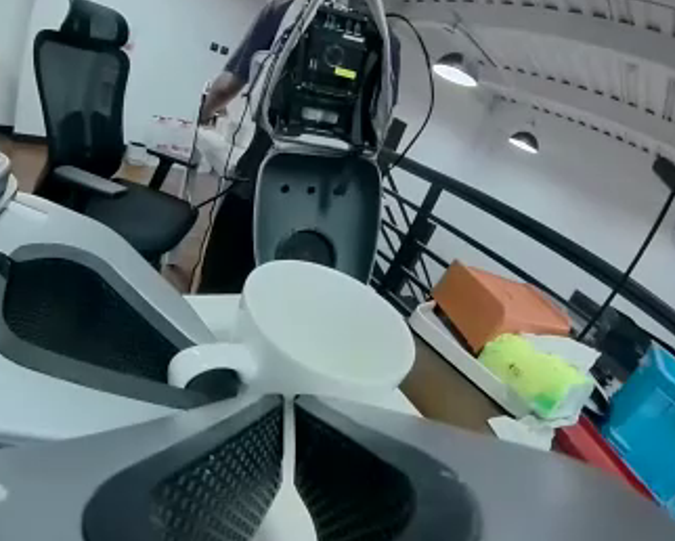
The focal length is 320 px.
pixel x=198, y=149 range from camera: 126.9 centimeters.
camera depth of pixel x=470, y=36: 360.5 centimeters.
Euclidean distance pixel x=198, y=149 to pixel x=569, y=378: 146.2 centimeters.
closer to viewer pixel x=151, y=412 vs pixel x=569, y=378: Pixel x=151, y=412.
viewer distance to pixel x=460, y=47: 387.9 centimeters.
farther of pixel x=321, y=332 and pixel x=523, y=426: Pixel x=523, y=426.
